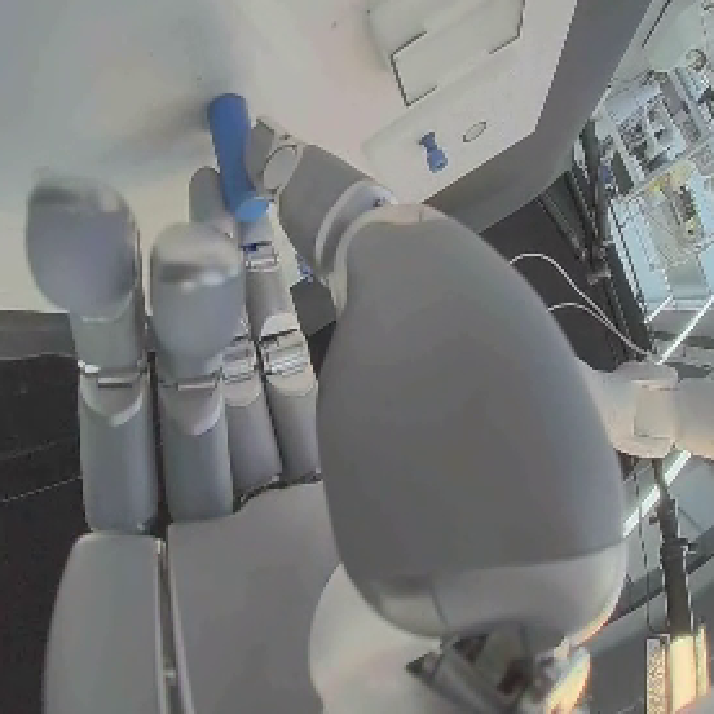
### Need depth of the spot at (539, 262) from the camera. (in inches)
About 27.3 inches.

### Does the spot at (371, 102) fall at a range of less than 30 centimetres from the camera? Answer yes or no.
Yes.

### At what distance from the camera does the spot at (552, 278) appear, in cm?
About 69.3 centimetres.

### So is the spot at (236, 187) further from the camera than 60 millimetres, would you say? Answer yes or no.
Yes.

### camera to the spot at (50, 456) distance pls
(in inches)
About 22.7 inches.

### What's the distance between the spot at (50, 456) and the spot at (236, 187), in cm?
About 79.4 centimetres.

